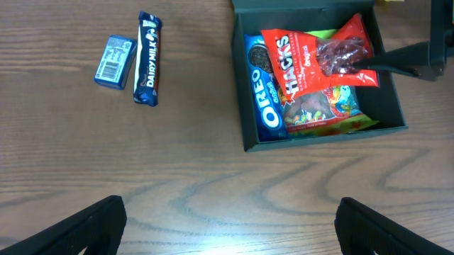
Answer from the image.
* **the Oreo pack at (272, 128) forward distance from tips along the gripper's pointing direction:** 21 centimetres.
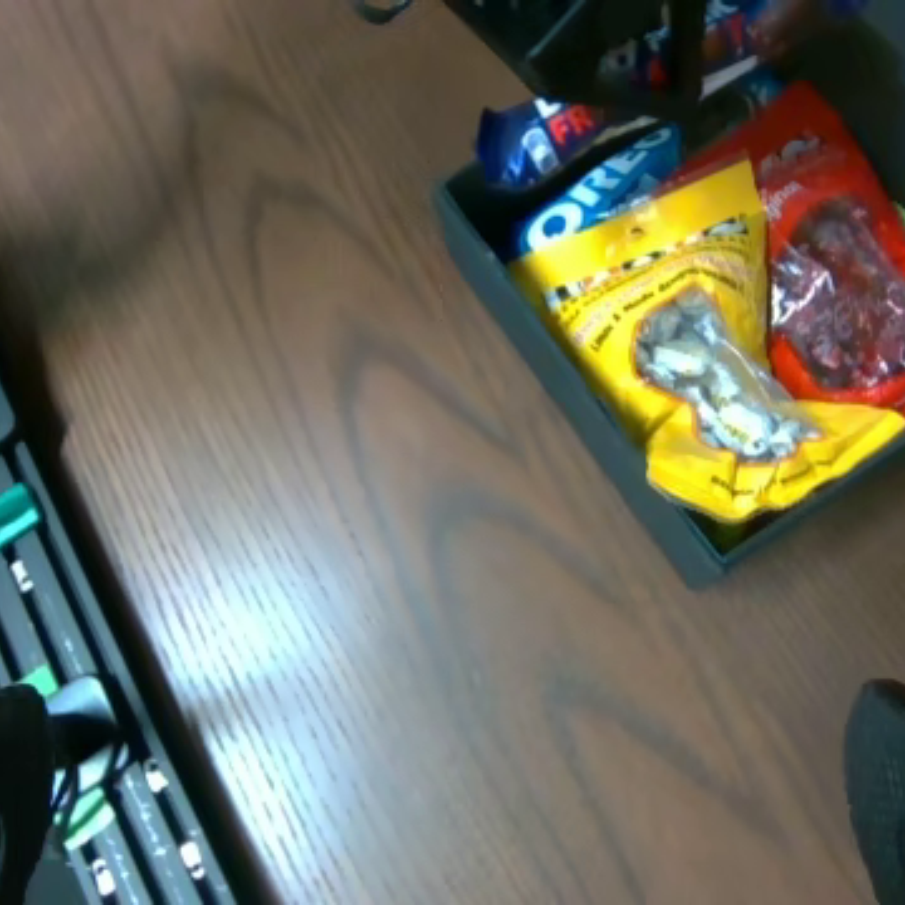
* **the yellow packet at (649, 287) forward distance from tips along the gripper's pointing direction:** 24 centimetres.
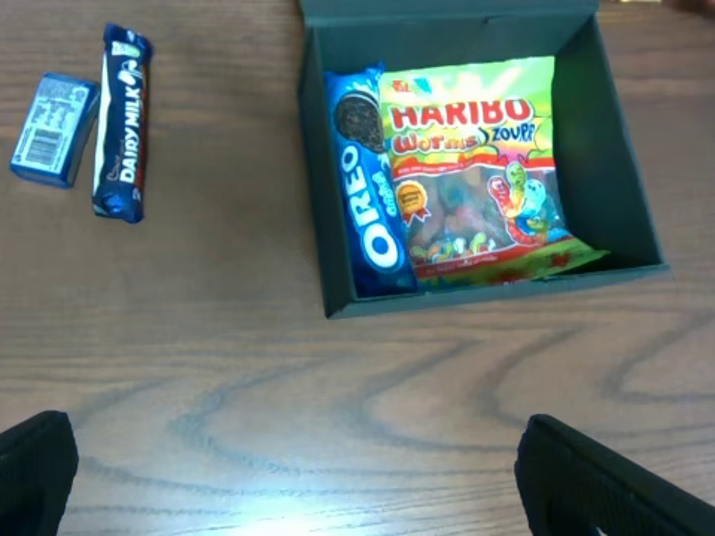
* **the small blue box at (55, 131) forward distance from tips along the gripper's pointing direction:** 27 centimetres.
